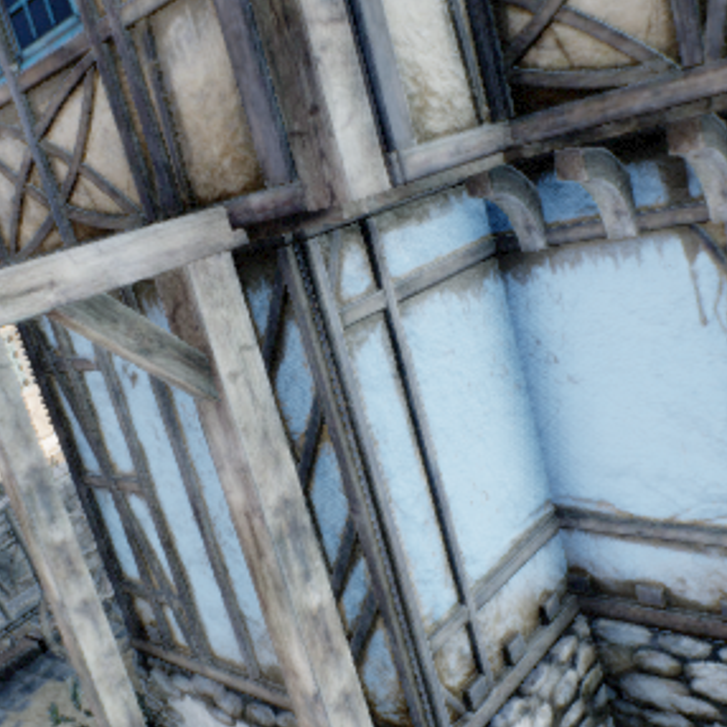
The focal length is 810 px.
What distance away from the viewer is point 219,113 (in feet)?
11.3

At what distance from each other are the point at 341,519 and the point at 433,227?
1.64m

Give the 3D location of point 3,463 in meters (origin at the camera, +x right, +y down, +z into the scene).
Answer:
(-2.51, 0.70, 5.47)

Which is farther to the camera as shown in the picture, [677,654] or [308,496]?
[677,654]

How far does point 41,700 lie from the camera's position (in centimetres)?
783

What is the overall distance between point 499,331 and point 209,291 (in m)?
2.04

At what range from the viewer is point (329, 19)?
3099mm

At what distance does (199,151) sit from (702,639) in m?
3.92

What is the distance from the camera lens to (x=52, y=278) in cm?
294

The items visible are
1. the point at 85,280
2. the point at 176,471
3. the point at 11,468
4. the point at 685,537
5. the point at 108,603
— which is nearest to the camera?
the point at 85,280

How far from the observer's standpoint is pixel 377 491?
13.1 ft

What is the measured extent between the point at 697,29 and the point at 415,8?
1111mm

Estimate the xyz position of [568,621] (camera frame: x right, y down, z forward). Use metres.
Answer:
(1.28, 1.65, 5.28)

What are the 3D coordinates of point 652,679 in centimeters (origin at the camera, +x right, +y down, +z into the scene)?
(171, 191, 501)

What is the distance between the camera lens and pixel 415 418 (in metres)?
4.25

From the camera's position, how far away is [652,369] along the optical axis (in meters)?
4.55

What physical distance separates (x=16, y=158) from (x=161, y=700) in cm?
425

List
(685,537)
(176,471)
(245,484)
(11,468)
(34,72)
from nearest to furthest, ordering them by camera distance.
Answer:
(245,484) → (34,72) → (685,537) → (176,471) → (11,468)

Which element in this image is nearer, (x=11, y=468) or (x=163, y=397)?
(x=163, y=397)

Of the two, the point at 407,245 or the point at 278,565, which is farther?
the point at 407,245

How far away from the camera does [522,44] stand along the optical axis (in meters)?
3.73

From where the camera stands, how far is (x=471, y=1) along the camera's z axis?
3705mm

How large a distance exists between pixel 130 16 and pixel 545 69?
1863 mm
